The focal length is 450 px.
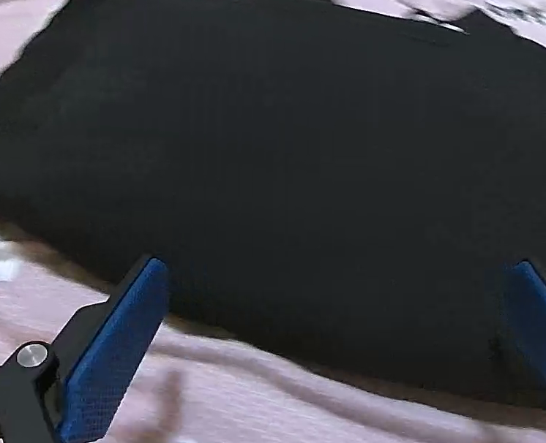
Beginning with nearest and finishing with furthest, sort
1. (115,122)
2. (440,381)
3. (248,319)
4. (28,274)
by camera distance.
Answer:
(440,381)
(248,319)
(28,274)
(115,122)

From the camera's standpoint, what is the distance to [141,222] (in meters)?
0.18

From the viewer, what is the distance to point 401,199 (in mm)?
175

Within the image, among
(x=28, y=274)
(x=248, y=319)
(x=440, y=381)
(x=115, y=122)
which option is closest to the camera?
(x=440, y=381)

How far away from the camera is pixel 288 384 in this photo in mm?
141

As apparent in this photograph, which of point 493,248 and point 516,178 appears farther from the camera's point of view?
point 516,178

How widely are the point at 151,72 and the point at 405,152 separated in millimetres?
140

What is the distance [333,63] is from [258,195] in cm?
10.2

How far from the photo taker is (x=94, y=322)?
0.298 feet

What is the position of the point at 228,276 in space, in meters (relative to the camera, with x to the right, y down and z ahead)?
(-0.016, 0.020, 0.161)

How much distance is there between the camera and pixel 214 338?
0.15m

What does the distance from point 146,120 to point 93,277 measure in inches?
3.08

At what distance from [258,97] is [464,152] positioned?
103mm

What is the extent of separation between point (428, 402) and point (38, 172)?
19.1cm

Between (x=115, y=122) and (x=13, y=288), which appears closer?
(x=13, y=288)

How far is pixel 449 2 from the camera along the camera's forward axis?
301mm

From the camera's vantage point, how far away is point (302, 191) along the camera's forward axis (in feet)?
0.59

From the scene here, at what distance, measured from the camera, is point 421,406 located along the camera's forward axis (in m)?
0.13

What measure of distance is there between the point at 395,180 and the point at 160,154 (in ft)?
0.33

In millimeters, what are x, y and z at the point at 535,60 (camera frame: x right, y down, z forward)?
(159, -95, 227)

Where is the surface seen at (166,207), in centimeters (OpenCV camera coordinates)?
(-4.3, -0.4, 17.7)

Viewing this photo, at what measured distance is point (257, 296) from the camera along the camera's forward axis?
0.16 metres

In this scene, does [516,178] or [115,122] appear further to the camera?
[115,122]
